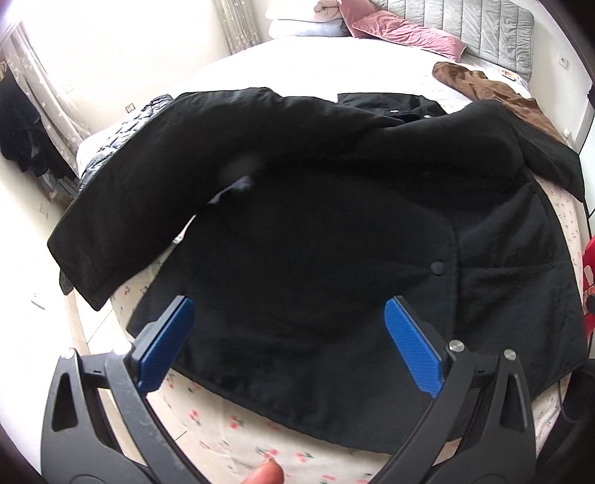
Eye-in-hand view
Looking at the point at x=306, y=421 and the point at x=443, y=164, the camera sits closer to the point at x=306, y=421.
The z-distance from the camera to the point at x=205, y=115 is 19.8cm.
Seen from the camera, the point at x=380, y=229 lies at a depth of 22.4cm.
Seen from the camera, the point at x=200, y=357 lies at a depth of 16.4cm.
